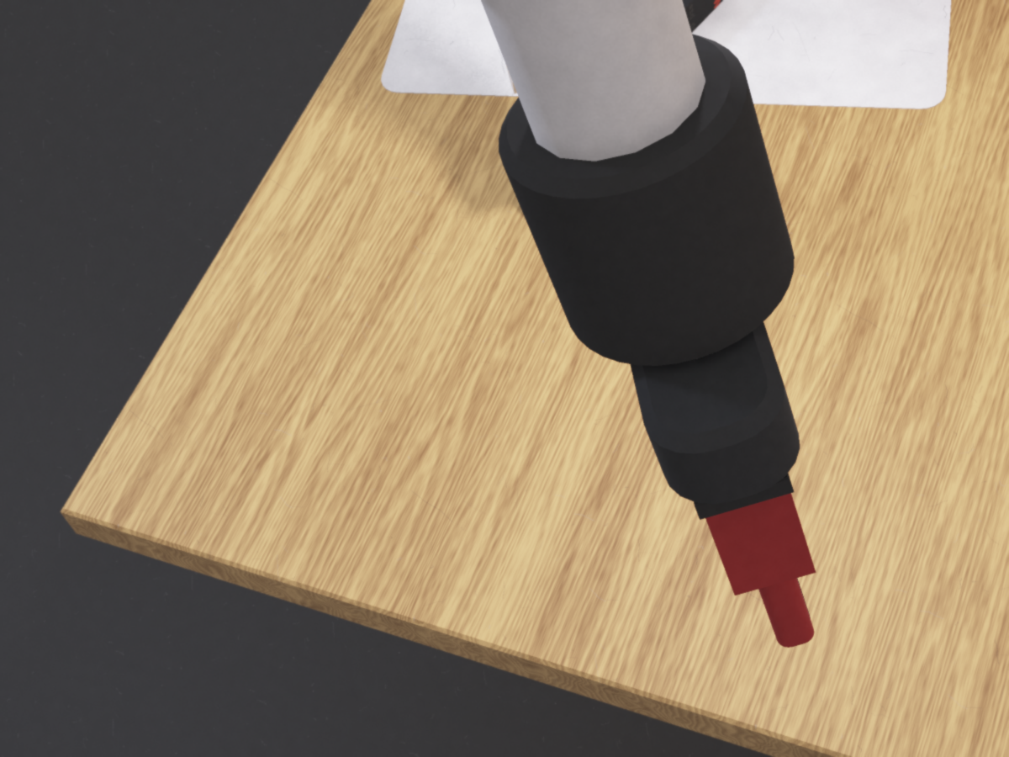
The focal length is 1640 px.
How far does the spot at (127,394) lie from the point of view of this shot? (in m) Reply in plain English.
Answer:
It's 1.94 meters away.
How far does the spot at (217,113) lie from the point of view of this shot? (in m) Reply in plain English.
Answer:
It's 2.18 meters away.
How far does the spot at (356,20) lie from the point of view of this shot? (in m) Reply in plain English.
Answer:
It's 2.24 meters away.
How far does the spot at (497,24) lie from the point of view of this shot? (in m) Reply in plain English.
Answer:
It's 0.34 meters away.
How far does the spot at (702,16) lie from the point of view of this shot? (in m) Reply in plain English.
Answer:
It's 1.07 meters away.
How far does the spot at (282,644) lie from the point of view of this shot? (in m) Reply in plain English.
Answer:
It's 1.72 meters away.
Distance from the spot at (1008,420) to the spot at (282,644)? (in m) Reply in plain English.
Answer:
approx 1.01 meters
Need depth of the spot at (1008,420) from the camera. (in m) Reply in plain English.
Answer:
The spot at (1008,420) sits about 0.87 meters away.
